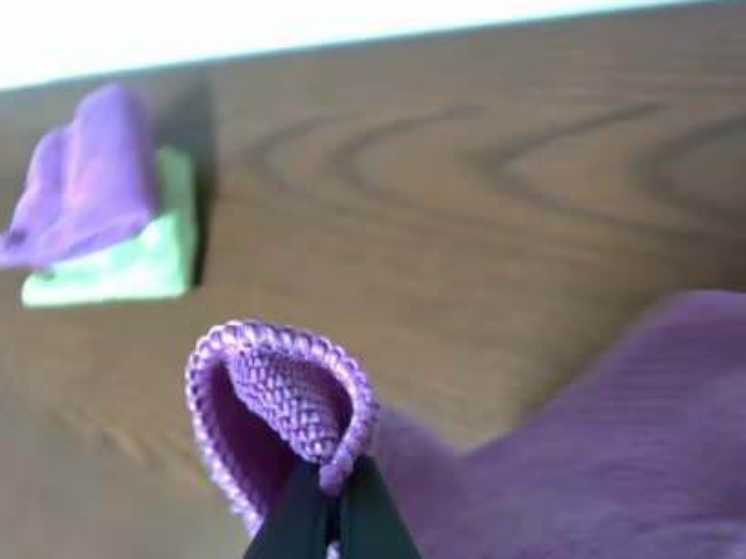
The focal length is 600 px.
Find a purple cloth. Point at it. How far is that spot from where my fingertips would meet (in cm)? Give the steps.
Where the fingertips would meet: at (329, 503), depth ≈ 9.5 cm
Purple cloth: at (86, 207), depth ≈ 46.9 cm
Forward = object depth − fingertip depth = 46.9 − 9.5 = 37.4 cm
Right of the fingertips ≈ -19.4 cm
Down from the fingertips ≈ -9.7 cm
Distance = √(forward² + right² + down²) = √(37.4² + (-19.4)² + (-9.7)²) = 43.2 cm
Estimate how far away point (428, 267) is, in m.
0.368
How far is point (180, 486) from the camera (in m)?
0.418
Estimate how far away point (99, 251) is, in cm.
48.4
